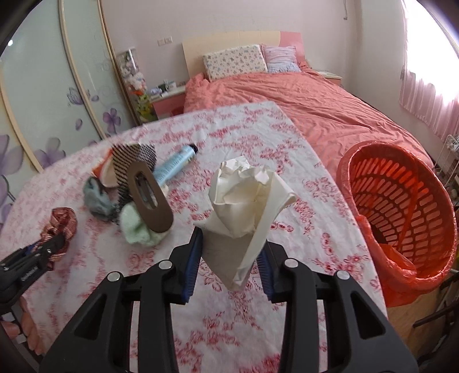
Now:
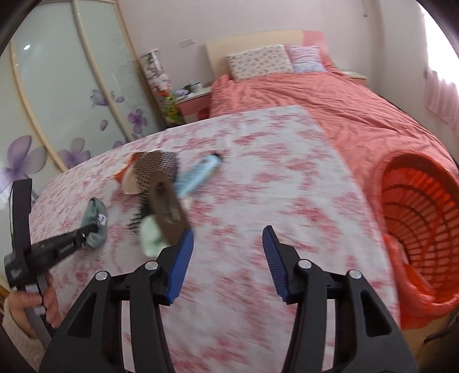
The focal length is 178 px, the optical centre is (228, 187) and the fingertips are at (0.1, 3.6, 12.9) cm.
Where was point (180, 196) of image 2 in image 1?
[158, 184]
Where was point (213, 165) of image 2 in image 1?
[189, 156]
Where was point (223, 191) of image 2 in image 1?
[200, 180]
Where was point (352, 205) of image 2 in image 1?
[325, 188]
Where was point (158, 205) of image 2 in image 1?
[137, 193]
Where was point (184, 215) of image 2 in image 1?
[163, 201]
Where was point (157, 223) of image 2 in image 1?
[137, 210]
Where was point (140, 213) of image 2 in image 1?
[120, 203]
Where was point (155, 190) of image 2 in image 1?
[134, 179]
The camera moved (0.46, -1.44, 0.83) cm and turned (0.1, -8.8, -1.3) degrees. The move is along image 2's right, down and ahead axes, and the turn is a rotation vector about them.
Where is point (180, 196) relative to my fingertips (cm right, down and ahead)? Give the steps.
Match in image 1: (158, 184)
Lens distortion: small
Without the rotation = (158, 184) rotated by (-0.1, 8.8, 1.3) degrees = (188, 183)
Parallax in y = 183 - 196 = -13 px
Pixels from centre = 183 - 187 = -4 px
Depth = (focal length * move down - pixels from centre * move ahead) / parallax = (178 * (-1.44) - (-4) * 0.83) / (-13) = (-256.32 - (-3.32)) / (-13) = -253 / (-13) = 19.5 cm
Right of the camera ~ -5.5 cm
Down from the camera ~ 1.0 cm
Offset = (right, down, depth) - fingertips = (-5.5, 1.0, 19.5) - (0.1, 3.6, 12.9) = (-5.6, -2.6, 6.6) cm
Would the fingertips close on that exact spot? no
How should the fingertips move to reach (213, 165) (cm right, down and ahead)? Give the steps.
Match in image 1: (189, 156)
Lens distortion: small
Without the rotation = (189, 156) rotated by (-0.1, 8.8, 1.3) degrees = (218, 156)
Parallax in y = 156 - 165 = -9 px, too small to triangulate
Depth ~ 22.9 cm
Right of the camera ~ -2.1 cm
Down from the camera ~ -2.8 cm
Offset = (right, down, depth) - fingertips = (-2.1, -2.8, 22.9) - (0.1, 3.6, 12.9) = (-2.2, -6.4, 10.0) cm
Would the fingertips close on that exact spot? no
